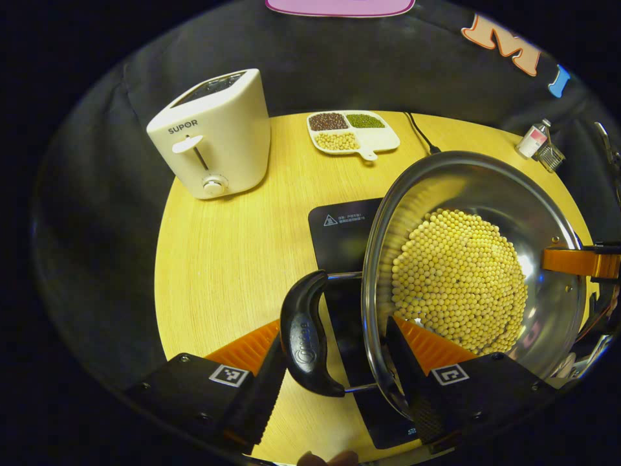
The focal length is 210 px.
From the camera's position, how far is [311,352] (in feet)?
0.261

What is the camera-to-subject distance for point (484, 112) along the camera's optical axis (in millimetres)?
324

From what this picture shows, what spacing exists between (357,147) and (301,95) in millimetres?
185

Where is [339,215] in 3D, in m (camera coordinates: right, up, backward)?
(0.027, 0.019, -0.195)

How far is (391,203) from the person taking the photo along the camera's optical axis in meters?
0.111

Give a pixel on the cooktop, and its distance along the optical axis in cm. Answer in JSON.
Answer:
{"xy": [341, 226], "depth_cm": 18.9}

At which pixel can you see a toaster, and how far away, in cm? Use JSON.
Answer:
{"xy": [213, 137], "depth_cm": 17.1}

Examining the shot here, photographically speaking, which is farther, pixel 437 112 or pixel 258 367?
pixel 437 112

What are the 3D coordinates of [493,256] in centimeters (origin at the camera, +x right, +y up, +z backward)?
(19.0, -2.8, -15.3)

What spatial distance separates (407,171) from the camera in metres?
0.121

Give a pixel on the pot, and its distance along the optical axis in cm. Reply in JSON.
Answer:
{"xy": [473, 272], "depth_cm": 14.9}

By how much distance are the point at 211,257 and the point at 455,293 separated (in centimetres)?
26.1

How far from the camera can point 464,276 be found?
0.488 feet

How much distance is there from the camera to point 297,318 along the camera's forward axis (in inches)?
3.44

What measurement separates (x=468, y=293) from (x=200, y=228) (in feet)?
1.021

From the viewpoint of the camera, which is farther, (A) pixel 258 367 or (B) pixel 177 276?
(B) pixel 177 276

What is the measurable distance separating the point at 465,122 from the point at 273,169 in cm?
54.9

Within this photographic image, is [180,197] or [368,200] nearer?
[368,200]

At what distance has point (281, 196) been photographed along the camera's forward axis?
0.861ft

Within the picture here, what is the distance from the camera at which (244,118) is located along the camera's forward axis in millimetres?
177
